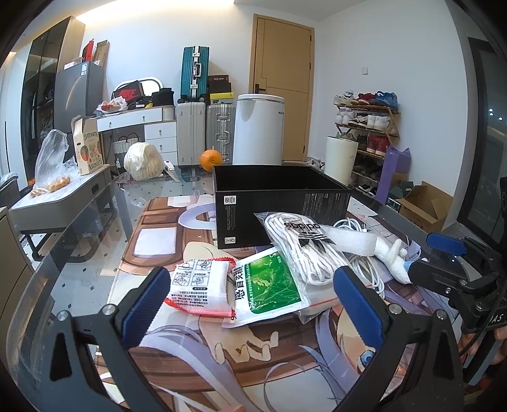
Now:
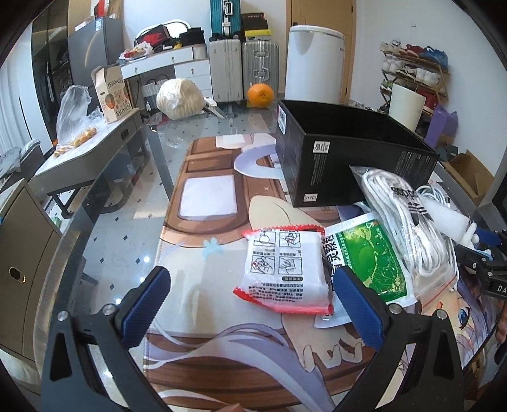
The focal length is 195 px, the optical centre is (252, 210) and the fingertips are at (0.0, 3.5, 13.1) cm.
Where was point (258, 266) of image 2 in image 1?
[178, 281]
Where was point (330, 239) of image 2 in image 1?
[239, 267]
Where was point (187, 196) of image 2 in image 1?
[140, 242]
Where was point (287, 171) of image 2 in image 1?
[215, 222]
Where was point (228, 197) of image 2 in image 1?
[170, 243]
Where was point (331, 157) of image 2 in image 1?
[240, 207]
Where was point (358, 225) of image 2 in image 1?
[264, 256]
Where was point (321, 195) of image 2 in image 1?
[239, 238]
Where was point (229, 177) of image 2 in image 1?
[173, 229]
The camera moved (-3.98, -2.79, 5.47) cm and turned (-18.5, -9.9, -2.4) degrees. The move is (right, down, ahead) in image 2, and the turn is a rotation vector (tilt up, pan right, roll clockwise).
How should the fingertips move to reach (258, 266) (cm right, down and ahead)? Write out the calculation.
In image 1: (178, 281)
Lens distortion: too large to triangulate
Estimated depth ≈ 11.4 cm
Right of the camera = (x - centre x) · depth / focal length = (258 - 252) · 11.4 / 195 = 0.4 cm
Down from the camera = (y - centre y) · depth / focal length = (266 - 210) · 11.4 / 195 = 3.3 cm
From the fingertips = (right, down, depth) - fingertips = (0.4, 3.3, 11.4) - (0.0, 3.5, 13.1) = (0.4, -0.2, -1.7) cm
Would the fingertips close on that exact spot? yes
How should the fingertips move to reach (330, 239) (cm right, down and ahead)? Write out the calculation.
In image 1: (239, 267)
Lens distortion: too large to triangulate
Estimated depth ≈ 13.7 cm
Right of the camera ≈ 5.9 cm
Down from the camera ≈ 2.1 cm
From the fingertips = (right, down, depth) - fingertips = (5.9, 2.1, 13.7) - (0.0, 3.5, 13.1) = (5.9, -1.4, 0.6) cm
Would the fingertips close on that exact spot? no
